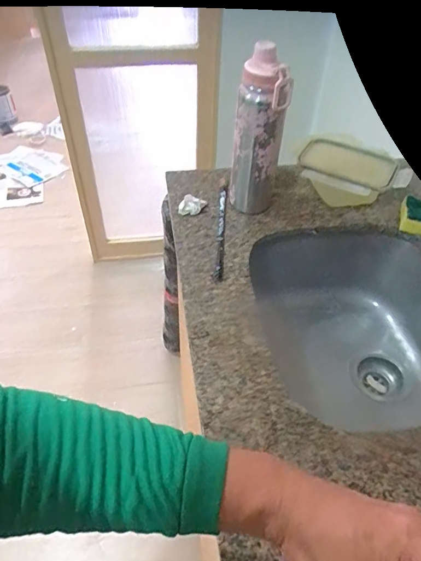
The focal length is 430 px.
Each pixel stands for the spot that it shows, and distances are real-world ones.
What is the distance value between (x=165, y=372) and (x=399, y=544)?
1346mm

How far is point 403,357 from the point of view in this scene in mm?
830

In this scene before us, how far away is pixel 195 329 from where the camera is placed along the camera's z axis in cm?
60.4

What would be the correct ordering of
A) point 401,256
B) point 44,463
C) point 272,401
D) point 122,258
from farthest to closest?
point 122,258
point 401,256
point 272,401
point 44,463

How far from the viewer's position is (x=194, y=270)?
685mm

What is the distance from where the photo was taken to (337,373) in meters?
0.840

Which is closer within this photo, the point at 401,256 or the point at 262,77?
the point at 262,77

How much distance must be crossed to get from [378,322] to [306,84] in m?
0.915

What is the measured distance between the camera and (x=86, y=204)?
5.736 feet

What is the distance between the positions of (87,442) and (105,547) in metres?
1.072

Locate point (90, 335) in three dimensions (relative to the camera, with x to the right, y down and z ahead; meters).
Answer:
(-0.481, 0.220, 1.712)

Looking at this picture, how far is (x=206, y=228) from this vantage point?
2.476 feet

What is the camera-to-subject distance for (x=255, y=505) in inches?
11.24

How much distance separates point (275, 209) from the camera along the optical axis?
2.668ft

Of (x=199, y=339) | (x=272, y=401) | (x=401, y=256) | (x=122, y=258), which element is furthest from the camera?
(x=122, y=258)

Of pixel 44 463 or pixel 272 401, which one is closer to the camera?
pixel 44 463

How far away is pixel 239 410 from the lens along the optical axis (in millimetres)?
523

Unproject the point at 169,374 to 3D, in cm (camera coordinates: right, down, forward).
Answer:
(-14.8, 34.1, 155.1)

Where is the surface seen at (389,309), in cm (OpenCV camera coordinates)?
(36.0, 5.9, 85.8)

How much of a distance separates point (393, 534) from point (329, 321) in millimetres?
649

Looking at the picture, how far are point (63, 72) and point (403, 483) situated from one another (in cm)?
123.9

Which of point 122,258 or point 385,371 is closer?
point 385,371

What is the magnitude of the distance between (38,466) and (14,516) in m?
0.039
